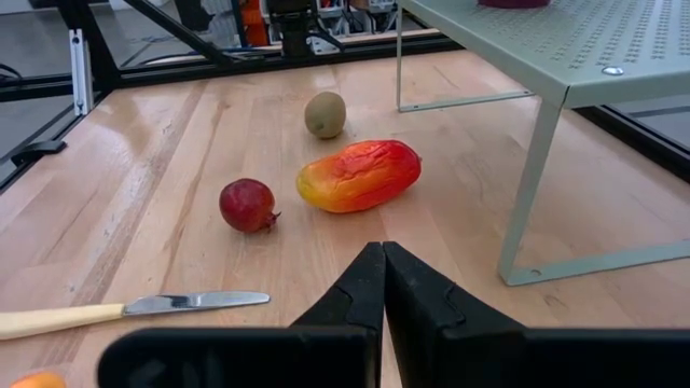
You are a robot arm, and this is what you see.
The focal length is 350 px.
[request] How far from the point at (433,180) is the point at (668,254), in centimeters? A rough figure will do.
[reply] 20 centimeters
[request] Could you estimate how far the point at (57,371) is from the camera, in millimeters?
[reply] 231 millimeters
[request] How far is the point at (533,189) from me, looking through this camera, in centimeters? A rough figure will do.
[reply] 21 centimeters
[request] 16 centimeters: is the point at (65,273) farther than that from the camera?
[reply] Yes
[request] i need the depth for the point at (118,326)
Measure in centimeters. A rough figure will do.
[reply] 26 centimeters
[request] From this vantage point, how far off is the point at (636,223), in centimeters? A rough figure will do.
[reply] 30 centimeters
